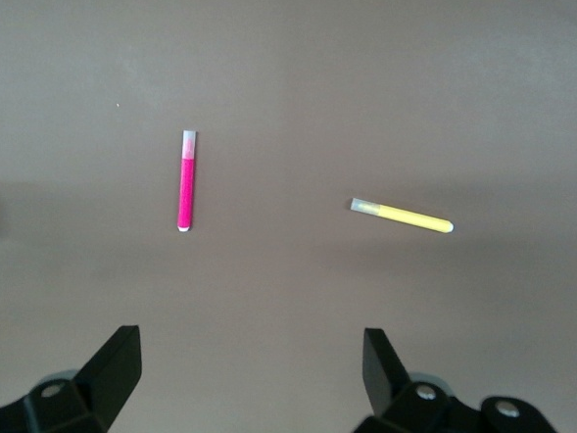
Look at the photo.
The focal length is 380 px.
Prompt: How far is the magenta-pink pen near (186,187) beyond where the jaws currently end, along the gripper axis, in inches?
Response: About 13.2 in along the axis.

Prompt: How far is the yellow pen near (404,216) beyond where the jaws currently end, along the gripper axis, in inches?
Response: About 12.7 in along the axis.

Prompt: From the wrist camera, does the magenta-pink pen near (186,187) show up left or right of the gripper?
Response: The answer is left.

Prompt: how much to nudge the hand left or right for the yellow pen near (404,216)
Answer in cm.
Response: 17.0 cm right or so.

